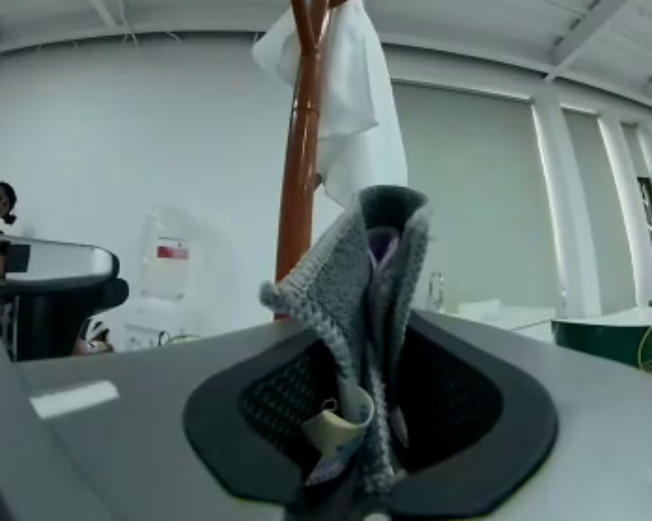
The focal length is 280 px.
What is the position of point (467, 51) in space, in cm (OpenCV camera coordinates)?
(104.3, -152.7, 153.0)

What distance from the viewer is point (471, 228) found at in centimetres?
171.3

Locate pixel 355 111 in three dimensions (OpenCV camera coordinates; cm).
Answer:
(2.9, -16.2, 27.8)

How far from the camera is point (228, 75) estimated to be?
1.672m

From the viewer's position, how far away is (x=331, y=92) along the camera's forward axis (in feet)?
0.917

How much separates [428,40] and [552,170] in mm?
1487

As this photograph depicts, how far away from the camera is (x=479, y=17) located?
1.341 metres

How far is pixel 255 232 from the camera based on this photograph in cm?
161.7

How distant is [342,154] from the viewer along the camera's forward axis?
11.91 inches

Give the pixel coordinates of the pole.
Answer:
(305, 154)

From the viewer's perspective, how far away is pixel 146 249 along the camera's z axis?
1.410m

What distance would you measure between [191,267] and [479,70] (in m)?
2.560

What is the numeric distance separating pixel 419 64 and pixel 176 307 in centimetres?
229.5

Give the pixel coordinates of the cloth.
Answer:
[365,320]

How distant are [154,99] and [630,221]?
4.107 meters

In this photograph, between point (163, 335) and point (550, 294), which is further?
point (550, 294)

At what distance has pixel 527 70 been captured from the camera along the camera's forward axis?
1.714 m

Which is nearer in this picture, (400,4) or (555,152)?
(400,4)

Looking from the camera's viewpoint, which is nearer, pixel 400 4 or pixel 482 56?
pixel 400 4
